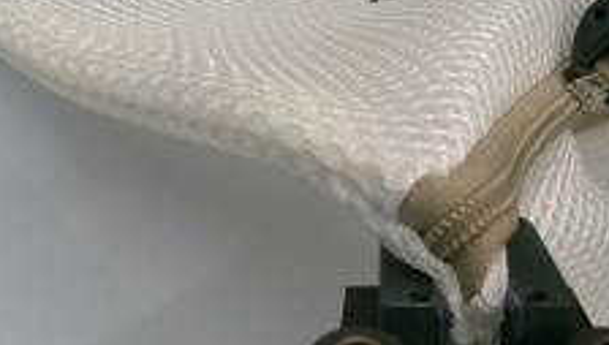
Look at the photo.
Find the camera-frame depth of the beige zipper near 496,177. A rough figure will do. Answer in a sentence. The beige zipper near 496,177 sits 4 in from the camera.
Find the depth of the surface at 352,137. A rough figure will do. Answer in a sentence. The surface at 352,137 sits 4 in from the camera.
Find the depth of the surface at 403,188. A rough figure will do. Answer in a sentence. The surface at 403,188 sits 3 in from the camera.
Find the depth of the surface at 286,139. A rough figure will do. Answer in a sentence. The surface at 286,139 sits 4 in from the camera.
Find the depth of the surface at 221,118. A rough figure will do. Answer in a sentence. The surface at 221,118 sits 4 in from the camera.
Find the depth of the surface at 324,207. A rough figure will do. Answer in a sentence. The surface at 324,207 sits 6 in from the camera.
